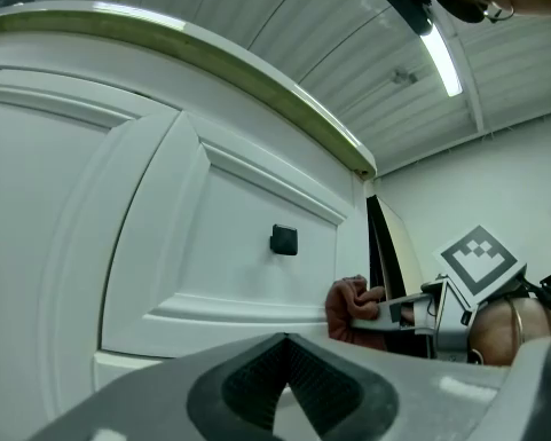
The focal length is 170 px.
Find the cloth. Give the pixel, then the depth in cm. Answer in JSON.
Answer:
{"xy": [348, 310], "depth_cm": 16.3}

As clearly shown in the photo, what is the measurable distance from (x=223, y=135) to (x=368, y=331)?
10.71 inches

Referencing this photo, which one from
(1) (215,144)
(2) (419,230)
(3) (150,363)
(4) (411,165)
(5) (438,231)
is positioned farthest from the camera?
(4) (411,165)

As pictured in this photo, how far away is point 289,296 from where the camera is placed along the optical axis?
0.176 m

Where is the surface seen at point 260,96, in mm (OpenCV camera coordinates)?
(-22, -182, 231)

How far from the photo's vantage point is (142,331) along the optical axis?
3.58 inches

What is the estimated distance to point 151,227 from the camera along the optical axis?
0.390 ft

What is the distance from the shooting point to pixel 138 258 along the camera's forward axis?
0.107 m

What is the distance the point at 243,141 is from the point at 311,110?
0.131m

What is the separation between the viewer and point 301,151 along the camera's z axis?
0.254 meters

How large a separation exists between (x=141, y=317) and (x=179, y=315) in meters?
0.028

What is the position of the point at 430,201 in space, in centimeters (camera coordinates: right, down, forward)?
(211.1, -33.9, 190.5)

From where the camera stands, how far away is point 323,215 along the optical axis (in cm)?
24.0

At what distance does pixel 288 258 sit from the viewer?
0.625ft

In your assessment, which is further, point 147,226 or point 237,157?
point 237,157

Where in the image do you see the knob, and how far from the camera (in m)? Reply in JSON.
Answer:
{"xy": [283, 239], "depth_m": 0.171}

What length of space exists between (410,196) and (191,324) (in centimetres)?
291.4

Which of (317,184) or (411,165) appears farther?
(411,165)

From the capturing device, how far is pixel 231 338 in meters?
0.125
